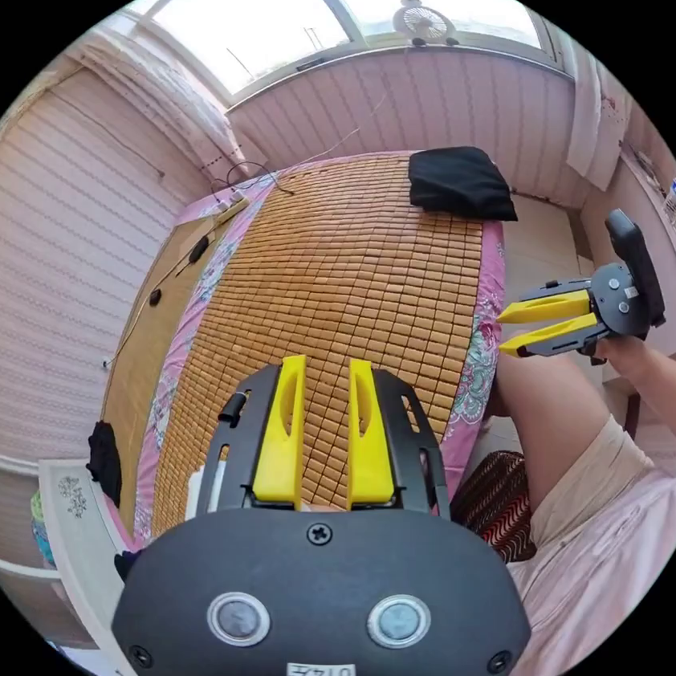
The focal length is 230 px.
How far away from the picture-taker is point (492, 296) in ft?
1.624

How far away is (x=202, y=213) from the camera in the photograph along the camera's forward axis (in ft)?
4.256

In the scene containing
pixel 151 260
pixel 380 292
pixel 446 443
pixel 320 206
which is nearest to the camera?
pixel 446 443

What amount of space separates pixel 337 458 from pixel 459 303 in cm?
47.3

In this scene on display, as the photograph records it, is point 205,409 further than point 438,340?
Yes

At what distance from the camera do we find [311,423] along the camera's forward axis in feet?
1.732

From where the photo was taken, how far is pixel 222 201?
3.476ft

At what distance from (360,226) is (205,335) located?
2.350 feet

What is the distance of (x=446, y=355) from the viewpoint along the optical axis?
0.483 meters

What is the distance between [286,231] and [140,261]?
1487mm

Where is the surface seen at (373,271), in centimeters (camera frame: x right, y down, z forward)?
(10.2, -18.9, 62.9)

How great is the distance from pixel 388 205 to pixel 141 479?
65.20 inches

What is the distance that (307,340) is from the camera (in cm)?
63.2

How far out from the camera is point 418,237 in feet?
2.015

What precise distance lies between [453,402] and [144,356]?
57.86 inches

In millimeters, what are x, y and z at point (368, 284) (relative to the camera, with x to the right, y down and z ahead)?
(84, -149, 621)

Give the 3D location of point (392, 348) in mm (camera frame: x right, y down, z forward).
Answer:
(132, 25, 533)

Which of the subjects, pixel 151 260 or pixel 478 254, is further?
pixel 151 260

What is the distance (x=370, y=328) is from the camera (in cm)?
57.2

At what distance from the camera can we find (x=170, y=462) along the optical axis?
2.266 ft

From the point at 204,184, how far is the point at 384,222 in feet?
6.575

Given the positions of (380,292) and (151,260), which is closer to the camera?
(380,292)

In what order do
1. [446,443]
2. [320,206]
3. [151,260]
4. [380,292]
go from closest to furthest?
[446,443], [380,292], [320,206], [151,260]
